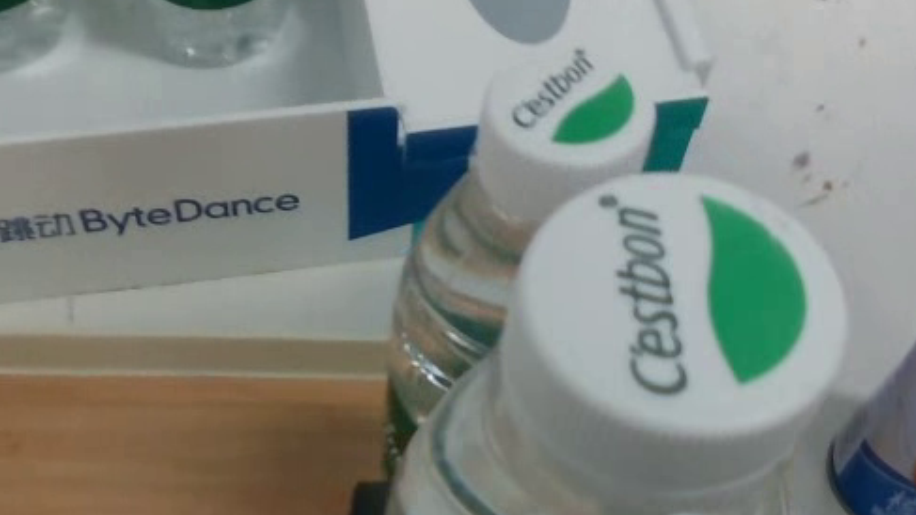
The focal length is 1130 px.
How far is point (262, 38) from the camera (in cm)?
47.7
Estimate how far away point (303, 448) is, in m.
0.385
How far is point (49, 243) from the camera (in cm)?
39.9
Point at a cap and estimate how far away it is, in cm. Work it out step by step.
Position in the image: (565, 119)
Endpoints: (475, 170), (639, 87)
Size in pixels = √((639 − 475)² + (170 − 87)²) = 184 px
Real size ≈ 3.5 cm
Distance from the camera = focal length × real size ÷ size in pixels = 1130 × 3.5 ÷ 184 = 21.5 cm
